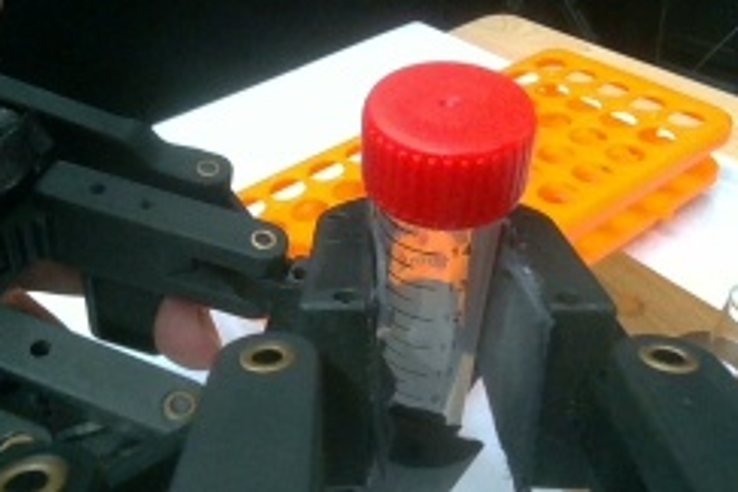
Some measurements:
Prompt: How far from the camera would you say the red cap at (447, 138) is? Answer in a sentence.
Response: In camera coordinates, the red cap at (447, 138) has a depth of 0.062 m.

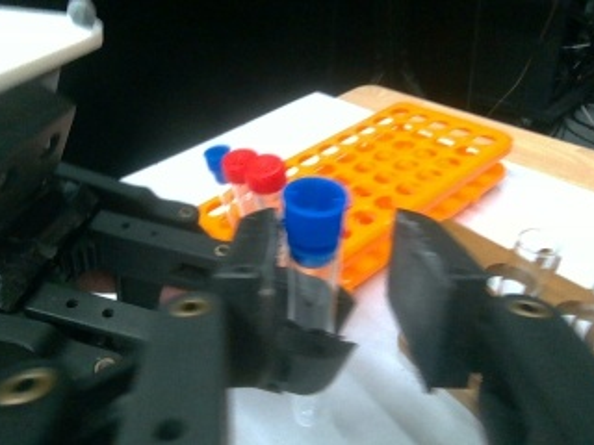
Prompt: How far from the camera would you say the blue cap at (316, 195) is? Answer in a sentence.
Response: In camera coordinates, the blue cap at (316, 195) has a depth of 0.099 m.

